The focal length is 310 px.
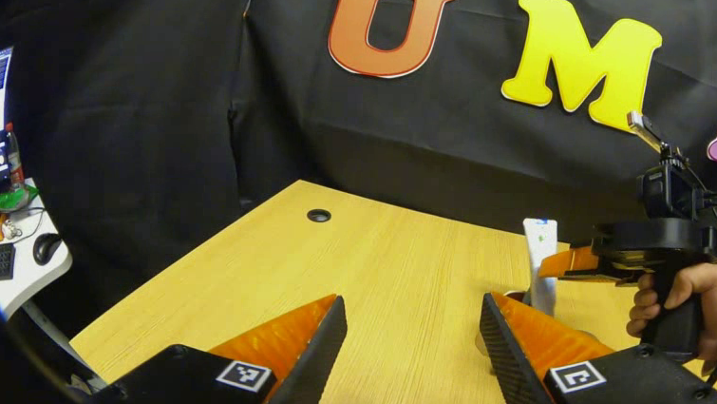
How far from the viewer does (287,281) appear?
0.454 metres

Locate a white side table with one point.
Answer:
(28,280)

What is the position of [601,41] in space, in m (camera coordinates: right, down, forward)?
(0.509, -0.394, 0.408)

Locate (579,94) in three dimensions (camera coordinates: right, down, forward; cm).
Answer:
(46.3, -25.7, 48.1)

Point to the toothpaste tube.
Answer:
[541,251]

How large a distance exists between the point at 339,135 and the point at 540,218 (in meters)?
0.529

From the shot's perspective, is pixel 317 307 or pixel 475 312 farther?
pixel 475 312

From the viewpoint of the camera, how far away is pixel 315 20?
23.45 inches

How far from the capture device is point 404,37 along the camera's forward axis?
578 mm

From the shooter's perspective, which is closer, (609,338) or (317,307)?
(317,307)

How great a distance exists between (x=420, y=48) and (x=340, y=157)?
0.343 meters

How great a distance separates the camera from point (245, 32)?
596 mm

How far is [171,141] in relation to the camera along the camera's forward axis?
1.860ft

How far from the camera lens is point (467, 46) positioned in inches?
21.49

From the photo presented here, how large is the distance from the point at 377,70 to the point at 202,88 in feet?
1.332

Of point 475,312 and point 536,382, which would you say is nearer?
point 536,382

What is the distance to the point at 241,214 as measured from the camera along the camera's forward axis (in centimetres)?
83.8

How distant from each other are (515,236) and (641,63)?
575mm

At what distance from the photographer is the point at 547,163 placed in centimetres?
56.5
